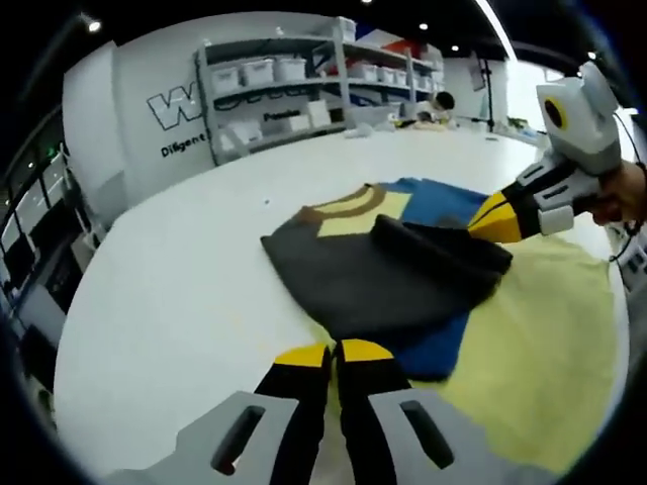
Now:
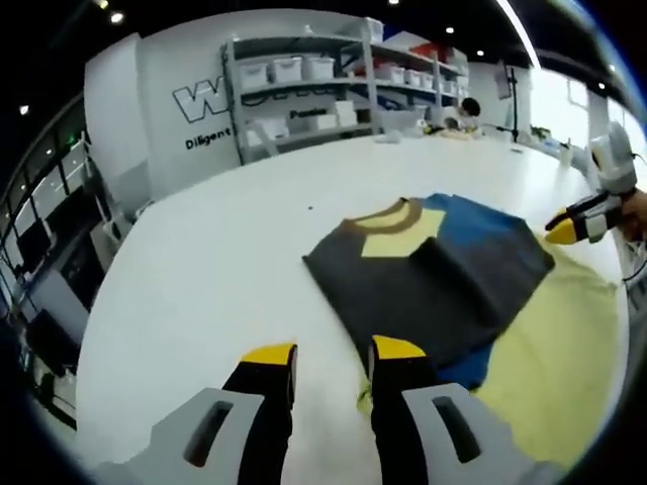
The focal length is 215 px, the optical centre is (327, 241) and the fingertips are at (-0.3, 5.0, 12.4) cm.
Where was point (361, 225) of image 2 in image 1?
[319, 211]
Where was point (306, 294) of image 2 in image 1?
[263, 276]
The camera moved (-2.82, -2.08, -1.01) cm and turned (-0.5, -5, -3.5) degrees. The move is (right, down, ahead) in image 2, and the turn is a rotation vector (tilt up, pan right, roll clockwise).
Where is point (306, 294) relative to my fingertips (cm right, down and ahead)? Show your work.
In image 1: (263, 276)
Lens distortion: too large to triangulate
Depth ≈ 21.4 cm
Right of the camera = (x − centre x) × depth / focal length = (306 − 327) × 21.4 / 215 = -2.1 cm
Down from the camera = (y − centre y) × depth / focal length = (294 − 241) × 21.4 / 215 = 5.3 cm
Offset = (right, down, depth) − fingertips = (-2.1, 5.3, 21.4) − (-0.3, 5.0, 12.4) = (-1.8, 0.3, 9.0) cm
Between the fingers? no
